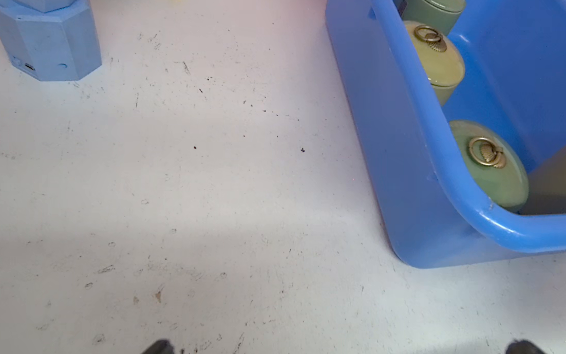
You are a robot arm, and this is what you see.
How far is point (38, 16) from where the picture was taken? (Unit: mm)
261 millimeters
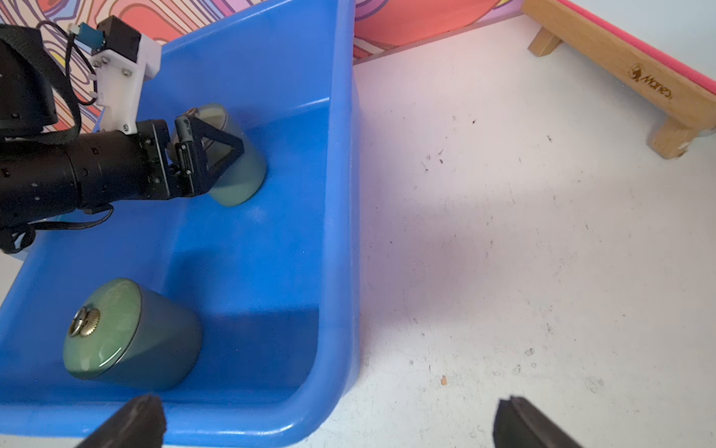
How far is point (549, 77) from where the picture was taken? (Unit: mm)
370 millimeters
